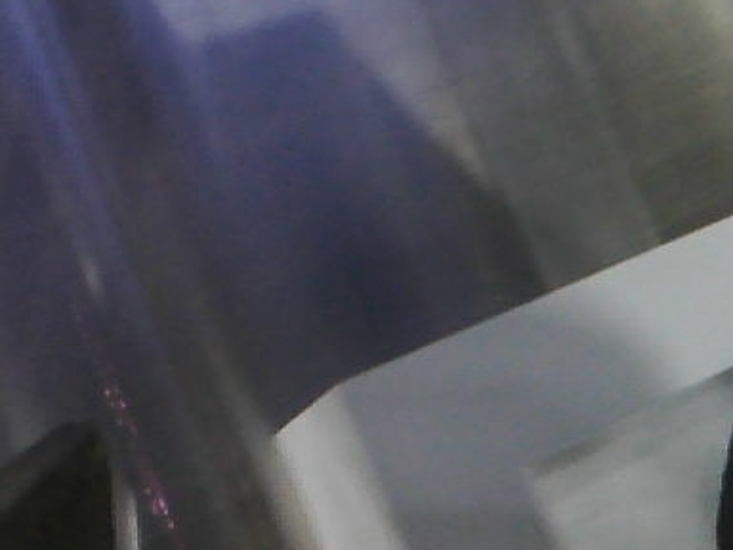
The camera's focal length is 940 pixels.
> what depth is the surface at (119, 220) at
212 mm
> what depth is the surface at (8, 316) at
205 mm
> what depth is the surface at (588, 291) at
145 mm
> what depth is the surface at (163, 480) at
200 mm
